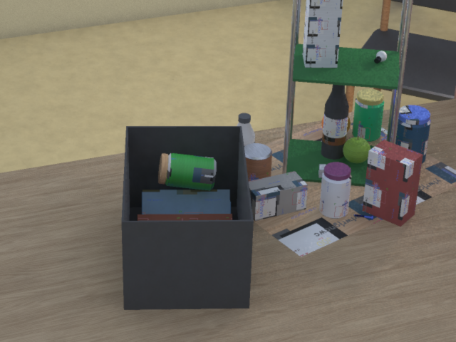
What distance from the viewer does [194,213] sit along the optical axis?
2.524 meters

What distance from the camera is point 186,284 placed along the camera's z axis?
90.50 inches

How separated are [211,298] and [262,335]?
133 mm

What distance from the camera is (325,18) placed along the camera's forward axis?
8.553ft

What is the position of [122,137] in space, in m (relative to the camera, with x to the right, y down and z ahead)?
(-0.398, -0.125, 4.233)

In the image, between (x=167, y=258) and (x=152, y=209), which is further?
(x=152, y=209)

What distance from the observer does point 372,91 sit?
9.560ft

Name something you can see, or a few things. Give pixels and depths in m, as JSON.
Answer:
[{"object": "jar", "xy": [413, 129], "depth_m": 2.773}]

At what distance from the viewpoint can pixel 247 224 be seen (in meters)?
2.228

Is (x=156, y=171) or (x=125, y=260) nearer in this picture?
(x=125, y=260)

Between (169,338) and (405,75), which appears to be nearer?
(169,338)

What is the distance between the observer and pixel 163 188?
8.592 ft

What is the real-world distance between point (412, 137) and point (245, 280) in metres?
0.712

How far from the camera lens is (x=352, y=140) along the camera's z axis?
9.208 ft

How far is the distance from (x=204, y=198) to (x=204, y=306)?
297mm

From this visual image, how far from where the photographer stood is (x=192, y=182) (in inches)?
98.21

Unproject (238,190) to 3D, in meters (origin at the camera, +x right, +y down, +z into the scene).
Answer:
(0.024, 0.045, 2.600)

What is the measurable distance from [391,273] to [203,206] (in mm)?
442
